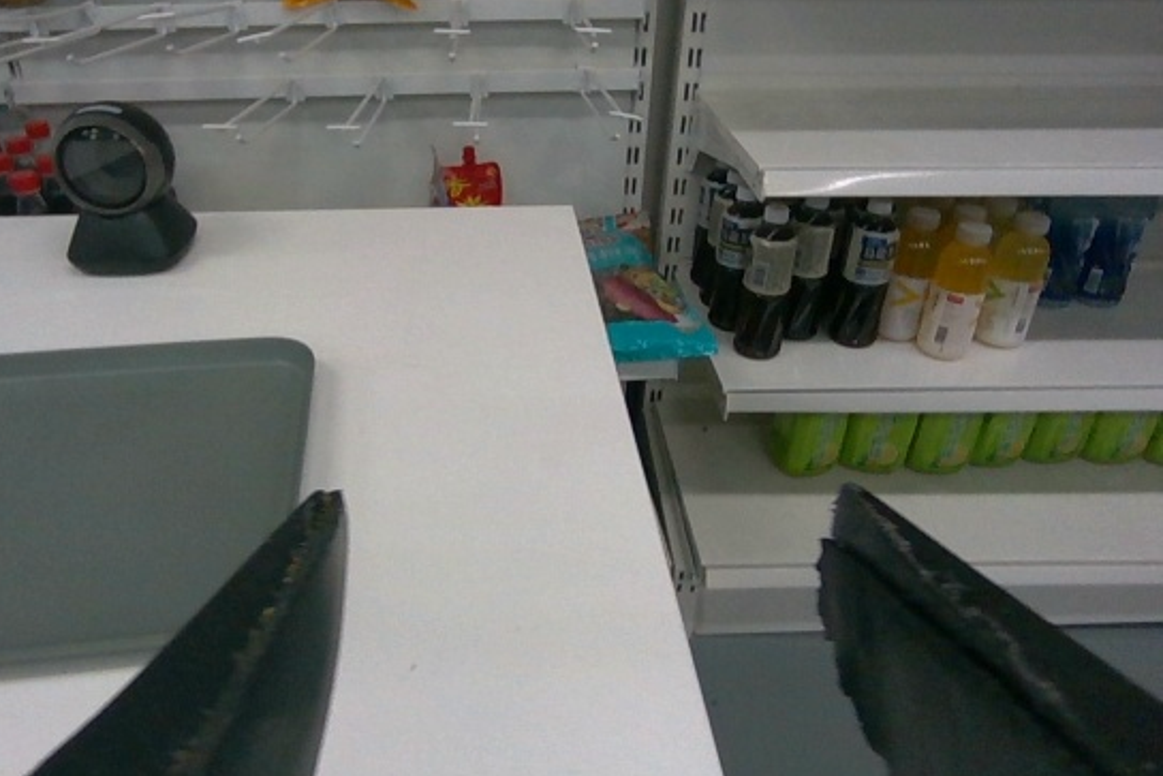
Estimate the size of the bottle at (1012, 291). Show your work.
Actual size ≈ 18.2 cm
Endpoints: (1000, 348), (1031, 212)
Apparent size = √((1031 - 1000)² + (348 - 212)²) = 139 px
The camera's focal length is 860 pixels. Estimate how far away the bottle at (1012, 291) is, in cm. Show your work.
Distance = focal length × actual size / apparent size = 860 × 18.2 / 139 = 112.6 cm
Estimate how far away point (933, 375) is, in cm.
109.9
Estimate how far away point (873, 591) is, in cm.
8.8
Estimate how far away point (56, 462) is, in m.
0.496
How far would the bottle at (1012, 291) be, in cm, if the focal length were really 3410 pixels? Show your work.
Distance = focal length × actual size / apparent size = 3410 × 18.2 / 139 = 446.5 cm
